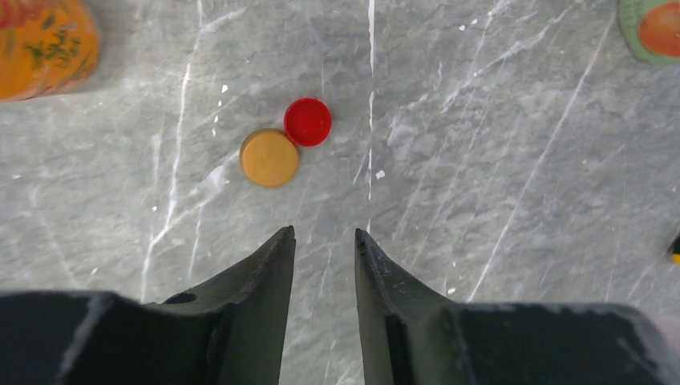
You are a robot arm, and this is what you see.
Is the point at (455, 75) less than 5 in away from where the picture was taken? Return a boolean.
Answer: false
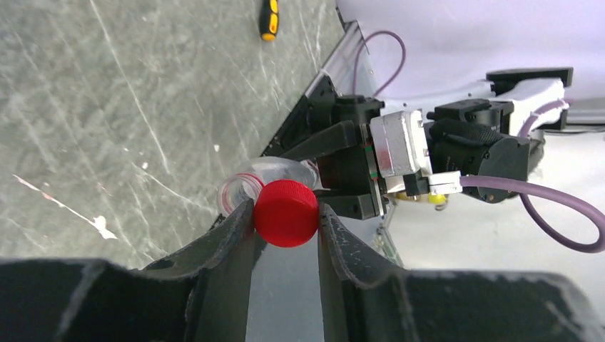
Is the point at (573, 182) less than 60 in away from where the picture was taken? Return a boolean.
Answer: true
